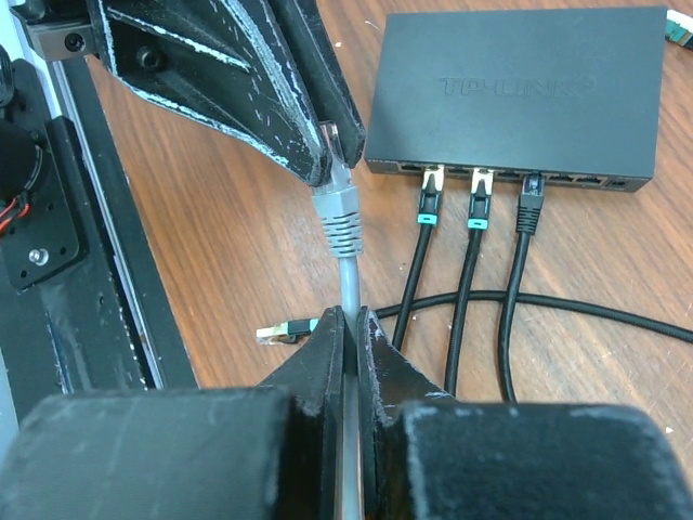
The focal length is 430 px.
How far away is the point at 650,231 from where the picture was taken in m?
0.239

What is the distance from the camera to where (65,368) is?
31.9cm

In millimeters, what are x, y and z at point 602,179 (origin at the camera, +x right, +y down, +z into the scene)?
(136, -48, 232)

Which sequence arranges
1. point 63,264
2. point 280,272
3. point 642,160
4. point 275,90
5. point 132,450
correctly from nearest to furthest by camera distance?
point 132,450
point 275,90
point 642,160
point 280,272
point 63,264

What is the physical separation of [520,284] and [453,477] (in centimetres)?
22.7

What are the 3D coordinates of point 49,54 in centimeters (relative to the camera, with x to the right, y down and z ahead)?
(-9.6, -6.6, 13.2)

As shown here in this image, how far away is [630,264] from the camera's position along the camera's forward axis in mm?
239

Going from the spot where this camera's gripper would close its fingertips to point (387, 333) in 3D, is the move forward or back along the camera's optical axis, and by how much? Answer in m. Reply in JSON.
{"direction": "forward", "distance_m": 0.116}

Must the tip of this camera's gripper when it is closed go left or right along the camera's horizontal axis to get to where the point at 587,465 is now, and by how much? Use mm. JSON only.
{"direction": "right", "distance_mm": 19}

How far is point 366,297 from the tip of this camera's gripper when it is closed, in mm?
124

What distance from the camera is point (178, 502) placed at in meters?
0.029

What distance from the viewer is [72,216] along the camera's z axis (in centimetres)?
33.1

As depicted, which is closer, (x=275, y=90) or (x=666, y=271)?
(x=275, y=90)

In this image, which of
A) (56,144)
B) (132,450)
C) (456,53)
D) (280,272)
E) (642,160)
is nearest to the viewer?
(132,450)

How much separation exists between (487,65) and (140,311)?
0.952ft

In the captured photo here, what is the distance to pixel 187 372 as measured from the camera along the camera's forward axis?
0.297 metres

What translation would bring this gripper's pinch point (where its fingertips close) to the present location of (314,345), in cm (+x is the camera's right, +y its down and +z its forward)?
(-0.9, 0.2, -3.8)

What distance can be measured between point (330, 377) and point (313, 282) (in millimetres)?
196

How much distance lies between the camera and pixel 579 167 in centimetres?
23.0

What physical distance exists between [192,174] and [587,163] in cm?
26.6

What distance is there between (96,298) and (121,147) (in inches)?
4.83

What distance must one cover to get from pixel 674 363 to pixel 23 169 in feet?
1.520

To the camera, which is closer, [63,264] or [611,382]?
[611,382]

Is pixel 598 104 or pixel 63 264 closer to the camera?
pixel 598 104

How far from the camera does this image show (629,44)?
23.3cm

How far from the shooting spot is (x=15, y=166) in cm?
32.4

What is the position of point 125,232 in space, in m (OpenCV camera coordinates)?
(-0.180, -0.027, 0.330)
